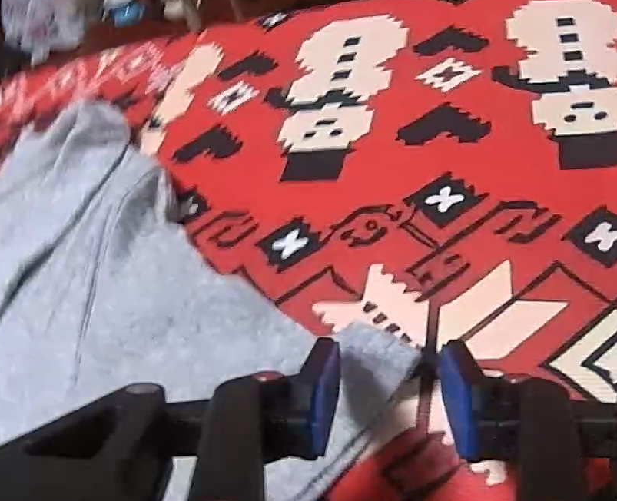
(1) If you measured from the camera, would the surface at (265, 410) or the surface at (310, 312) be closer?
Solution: the surface at (265, 410)
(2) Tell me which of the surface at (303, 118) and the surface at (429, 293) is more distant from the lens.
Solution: the surface at (303, 118)
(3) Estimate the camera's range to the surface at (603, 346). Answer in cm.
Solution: 17.1 centimetres
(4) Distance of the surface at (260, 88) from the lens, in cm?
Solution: 33.0 centimetres
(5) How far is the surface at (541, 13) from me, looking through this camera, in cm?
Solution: 29.4 centimetres
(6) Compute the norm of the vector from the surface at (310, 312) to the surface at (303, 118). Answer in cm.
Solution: 12.1 centimetres
